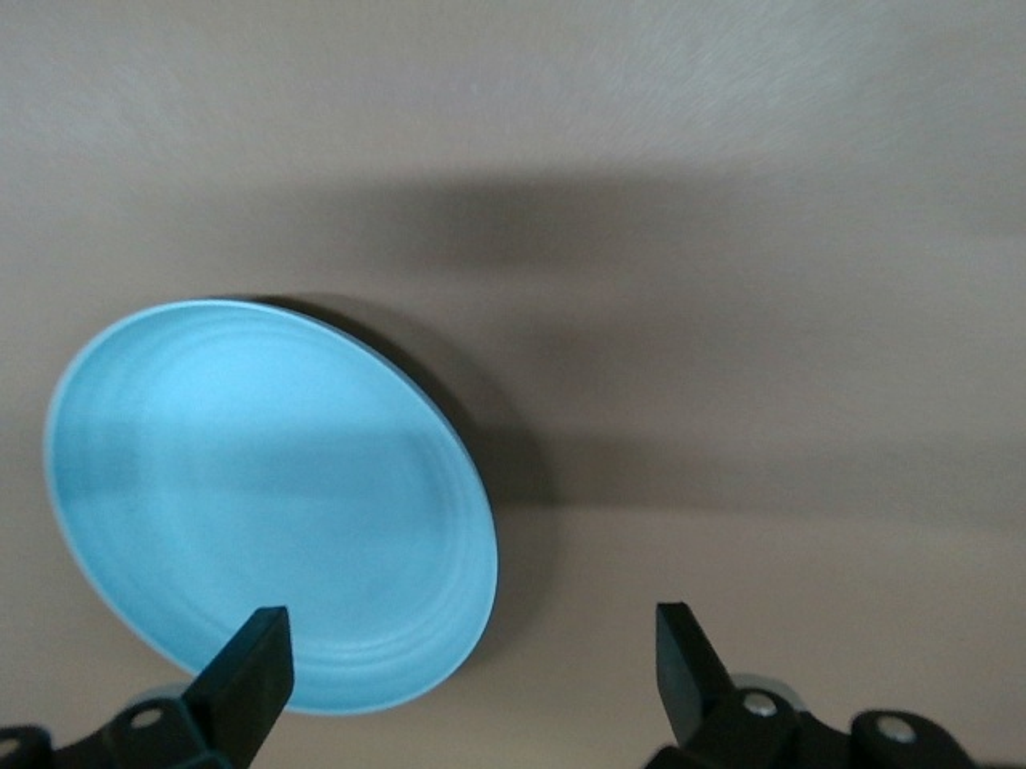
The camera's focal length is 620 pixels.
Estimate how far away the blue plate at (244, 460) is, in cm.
26.6
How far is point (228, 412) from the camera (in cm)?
26.4
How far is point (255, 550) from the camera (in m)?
0.288
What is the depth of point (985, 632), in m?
0.236
